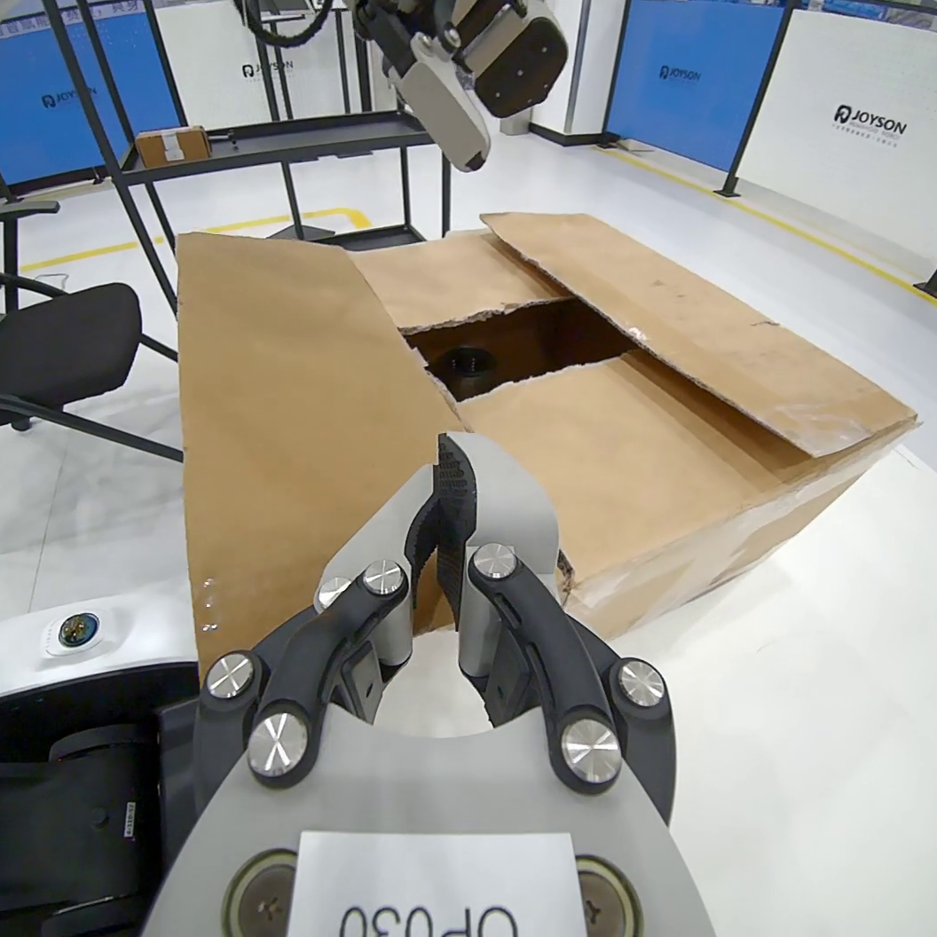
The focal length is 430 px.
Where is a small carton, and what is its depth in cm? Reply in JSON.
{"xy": [169, 143], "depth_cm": 93.4}
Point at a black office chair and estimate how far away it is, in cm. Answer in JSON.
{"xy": [23, 344], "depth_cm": 92.1}
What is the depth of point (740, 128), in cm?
245.7
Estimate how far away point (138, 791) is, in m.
0.53
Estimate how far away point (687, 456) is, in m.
0.20
